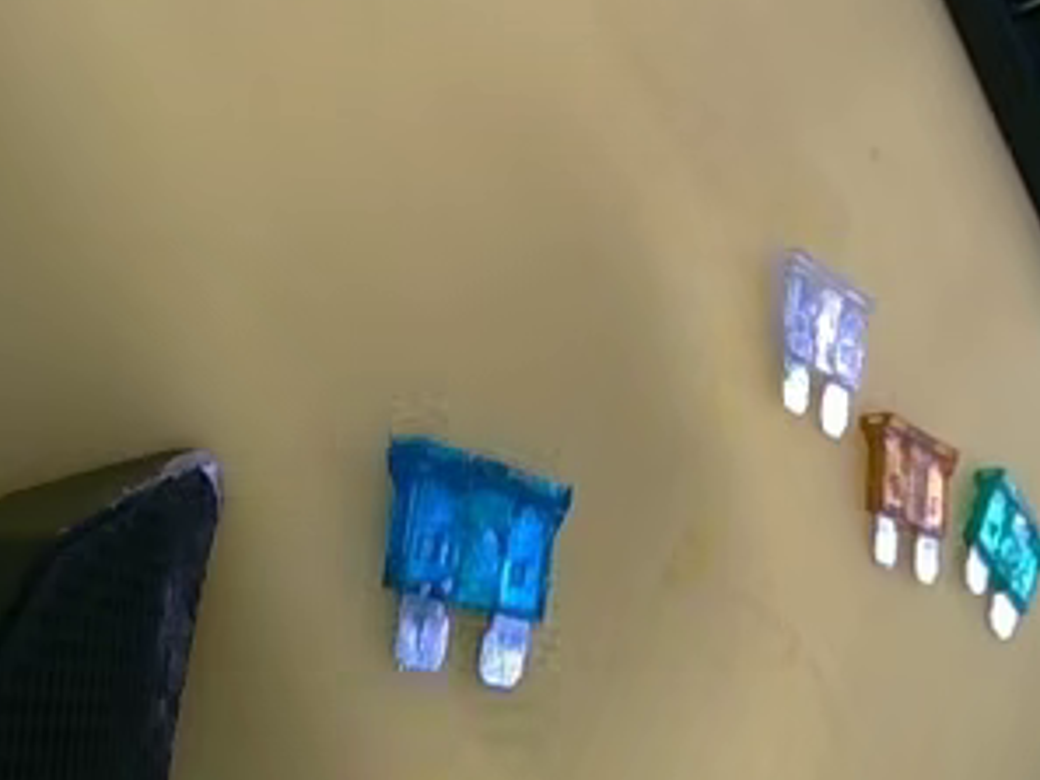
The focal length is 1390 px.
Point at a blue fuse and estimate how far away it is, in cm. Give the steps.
Pixel: (470, 515)
Edges: (434, 668), (483, 461)
Size in the image = sqrt((483 - 434)^2 + (668 - 461)^2) = 213 px
Actual size: about 1.7 cm
Depth = focal length * actual size / size in the image = 1390 * 1.7 / 213 = 11.1 cm
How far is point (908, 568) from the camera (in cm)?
17.0
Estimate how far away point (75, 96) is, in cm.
9.7
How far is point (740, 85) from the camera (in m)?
0.166
